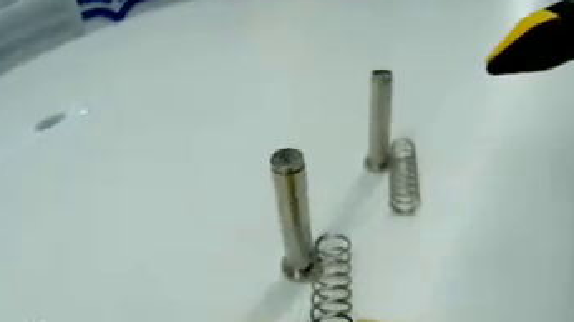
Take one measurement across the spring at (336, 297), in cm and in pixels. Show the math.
Physical size: about 1.7 cm
Opposite edges: (311, 296), (353, 298)
Apparent size = sqrt((353 - 311)^2 + (298 - 296)^2) = 42 px
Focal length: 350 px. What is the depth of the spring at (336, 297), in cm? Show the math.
Distance from the camera = focal length * physical size / apparent size = 350 * 1.7 / 42 = 14.2 cm
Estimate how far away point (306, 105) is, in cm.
28.3
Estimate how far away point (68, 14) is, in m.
0.723
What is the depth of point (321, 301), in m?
0.131
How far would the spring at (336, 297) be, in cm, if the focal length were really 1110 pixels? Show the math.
Distance from the camera = focal length * physical size / apparent size = 1110 * 1.7 / 42 = 44.9 cm
